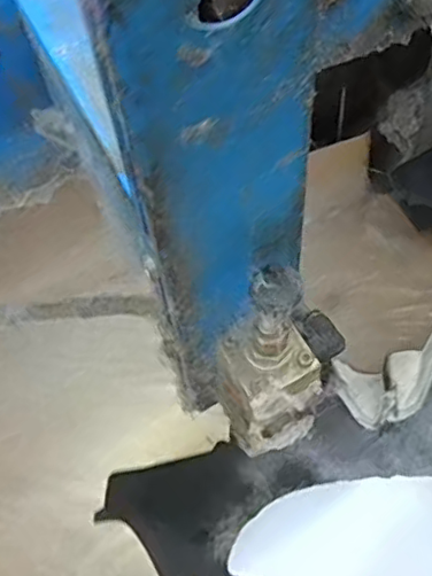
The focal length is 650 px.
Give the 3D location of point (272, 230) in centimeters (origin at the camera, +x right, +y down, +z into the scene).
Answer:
(2.2, -2.3, 24.7)

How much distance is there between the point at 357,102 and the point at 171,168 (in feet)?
1.867

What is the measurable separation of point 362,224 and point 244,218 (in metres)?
0.545

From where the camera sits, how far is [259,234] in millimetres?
244

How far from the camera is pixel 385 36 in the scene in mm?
487

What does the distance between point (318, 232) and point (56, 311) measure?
0.419 meters

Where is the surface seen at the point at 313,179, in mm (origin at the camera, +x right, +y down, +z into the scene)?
(109, -122, 712)

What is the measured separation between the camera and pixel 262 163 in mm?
212

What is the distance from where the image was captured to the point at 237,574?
1.408 feet

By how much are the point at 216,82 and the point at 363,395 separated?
371 millimetres

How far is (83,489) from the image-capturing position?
65.2cm

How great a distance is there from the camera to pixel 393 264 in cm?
73.7

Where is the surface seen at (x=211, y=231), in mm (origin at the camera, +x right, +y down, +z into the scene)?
(-1, -20, 228)

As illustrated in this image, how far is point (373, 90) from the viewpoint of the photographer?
27.13 inches

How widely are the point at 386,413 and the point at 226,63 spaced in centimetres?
35.8

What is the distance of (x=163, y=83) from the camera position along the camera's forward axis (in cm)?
16.2

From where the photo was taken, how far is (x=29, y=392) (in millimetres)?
693

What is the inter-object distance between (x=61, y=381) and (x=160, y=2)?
59.0cm
